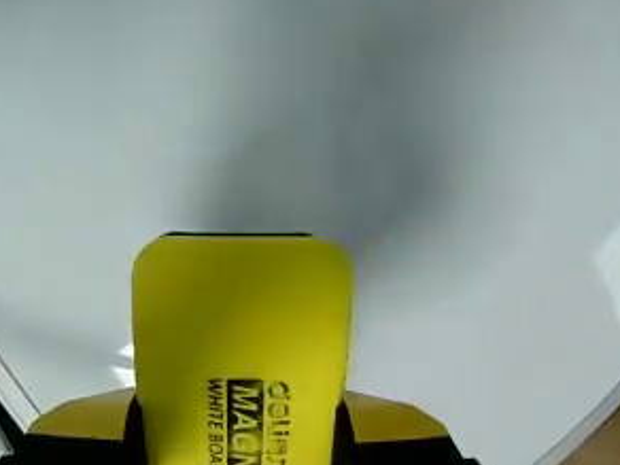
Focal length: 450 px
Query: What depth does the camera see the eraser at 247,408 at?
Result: 8.9 cm
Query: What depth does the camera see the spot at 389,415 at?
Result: 9.0 cm
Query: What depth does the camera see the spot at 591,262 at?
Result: 20.3 cm
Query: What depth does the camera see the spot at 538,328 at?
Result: 20.2 cm
